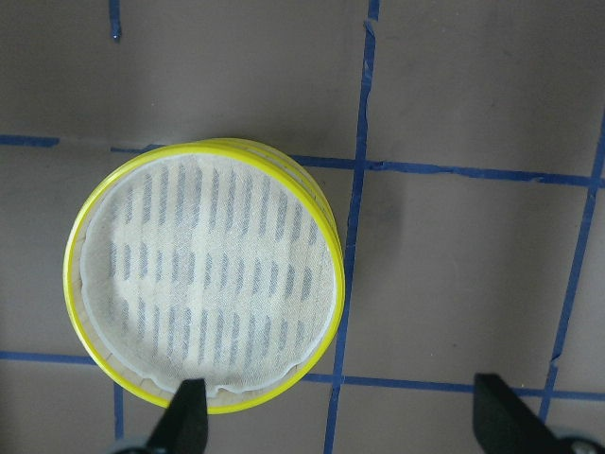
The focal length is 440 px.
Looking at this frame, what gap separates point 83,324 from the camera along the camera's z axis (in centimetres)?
35.4

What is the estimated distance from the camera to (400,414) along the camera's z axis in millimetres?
496

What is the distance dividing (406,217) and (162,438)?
1.208 feet

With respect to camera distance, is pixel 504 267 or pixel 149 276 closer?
pixel 149 276

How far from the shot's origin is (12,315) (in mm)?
479

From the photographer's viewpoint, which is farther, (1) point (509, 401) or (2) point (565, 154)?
(2) point (565, 154)

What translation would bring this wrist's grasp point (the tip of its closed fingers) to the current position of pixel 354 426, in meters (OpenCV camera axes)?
(0.046, 0.169, 0.340)

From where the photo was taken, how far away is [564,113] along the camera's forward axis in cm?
42.2

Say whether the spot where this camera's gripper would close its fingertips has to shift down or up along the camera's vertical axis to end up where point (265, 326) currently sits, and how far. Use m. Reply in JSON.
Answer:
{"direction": "down", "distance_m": 0.029}

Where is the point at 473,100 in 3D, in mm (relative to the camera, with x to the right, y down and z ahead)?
(161, -121, 420)

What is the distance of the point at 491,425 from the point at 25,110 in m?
0.48

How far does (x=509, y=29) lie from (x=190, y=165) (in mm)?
316

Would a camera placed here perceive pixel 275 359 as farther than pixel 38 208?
No

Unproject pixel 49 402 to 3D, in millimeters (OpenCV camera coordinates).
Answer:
(-292, 201, 502)

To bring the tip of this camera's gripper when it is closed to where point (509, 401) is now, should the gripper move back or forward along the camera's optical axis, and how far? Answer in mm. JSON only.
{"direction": "back", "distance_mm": 36}

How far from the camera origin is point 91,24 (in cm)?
41.2

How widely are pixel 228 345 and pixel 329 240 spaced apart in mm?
140

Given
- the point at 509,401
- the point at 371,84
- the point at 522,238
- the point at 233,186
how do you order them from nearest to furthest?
the point at 509,401 → the point at 233,186 → the point at 371,84 → the point at 522,238

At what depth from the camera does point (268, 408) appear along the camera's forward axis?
49.7 cm

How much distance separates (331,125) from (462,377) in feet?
1.01

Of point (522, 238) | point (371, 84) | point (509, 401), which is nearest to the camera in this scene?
point (509, 401)

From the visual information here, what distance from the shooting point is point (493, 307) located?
1.528 feet

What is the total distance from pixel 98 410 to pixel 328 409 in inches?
10.36

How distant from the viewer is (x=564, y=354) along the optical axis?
0.48m

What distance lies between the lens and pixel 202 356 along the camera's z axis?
0.39m

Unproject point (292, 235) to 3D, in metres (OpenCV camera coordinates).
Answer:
(-0.010, 0.007, 0.364)

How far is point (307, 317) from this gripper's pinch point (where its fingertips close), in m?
0.21
